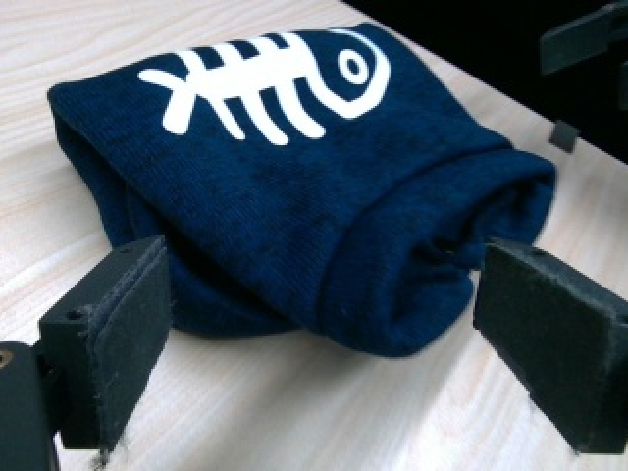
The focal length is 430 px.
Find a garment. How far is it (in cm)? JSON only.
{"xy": [303, 197], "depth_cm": 15.6}
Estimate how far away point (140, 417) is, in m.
0.141
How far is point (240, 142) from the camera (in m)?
0.180
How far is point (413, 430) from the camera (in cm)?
16.1
